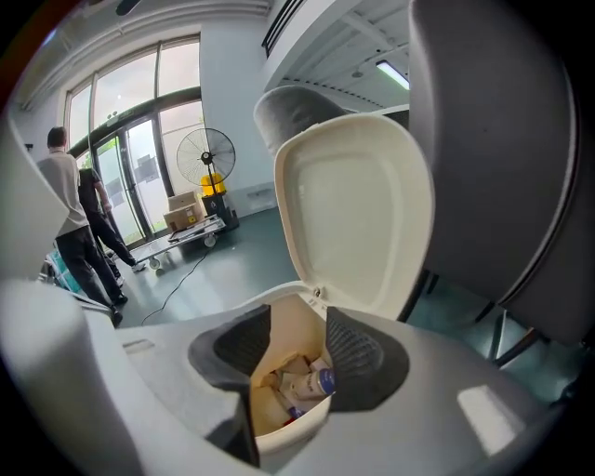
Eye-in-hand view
In the comparison between the point at (245, 183) and the point at (244, 265), the closer to the camera is the point at (244, 265).
Seen from the camera, the point at (299, 343) lies at a depth of 0.30 m.
Comparing the point at (211, 259) and the point at (235, 200), the more distant object is the point at (235, 200).
A string stretched from the point at (245, 183) to the point at (235, 200) would measure 0.37 m.
The estimated depth of the point at (166, 249) from the camera is 1.17 m.
